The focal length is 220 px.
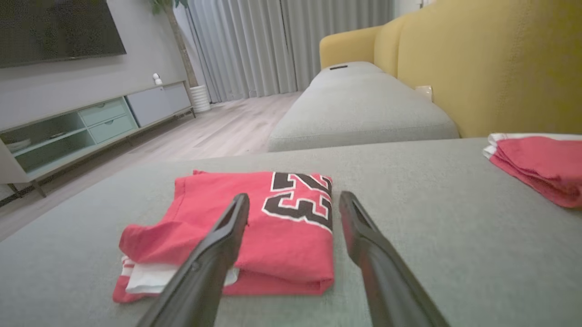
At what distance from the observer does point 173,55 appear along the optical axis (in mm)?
3143

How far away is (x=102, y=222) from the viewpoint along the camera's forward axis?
0.33m

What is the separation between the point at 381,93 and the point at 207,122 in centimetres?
233.2

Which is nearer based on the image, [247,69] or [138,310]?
[138,310]

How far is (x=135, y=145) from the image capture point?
228.6 centimetres

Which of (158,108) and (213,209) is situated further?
(158,108)

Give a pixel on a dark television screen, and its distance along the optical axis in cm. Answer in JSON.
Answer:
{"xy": [55, 32], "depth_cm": 170.7}

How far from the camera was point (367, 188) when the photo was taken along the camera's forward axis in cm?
28.1

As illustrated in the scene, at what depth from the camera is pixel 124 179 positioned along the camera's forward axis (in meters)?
0.49

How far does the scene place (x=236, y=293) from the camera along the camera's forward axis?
19.0cm

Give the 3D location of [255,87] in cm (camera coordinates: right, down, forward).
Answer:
(-60.7, -160.8, 382.8)

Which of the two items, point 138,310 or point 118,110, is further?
point 118,110

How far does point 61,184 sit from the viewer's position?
1.64 meters

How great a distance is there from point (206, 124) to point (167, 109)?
0.48 meters

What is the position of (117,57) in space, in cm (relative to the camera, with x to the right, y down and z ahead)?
(-187.2, -134.1, 233.7)

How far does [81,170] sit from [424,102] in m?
2.51

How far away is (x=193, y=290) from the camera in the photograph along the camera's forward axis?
0.06m

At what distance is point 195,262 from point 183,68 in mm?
4003
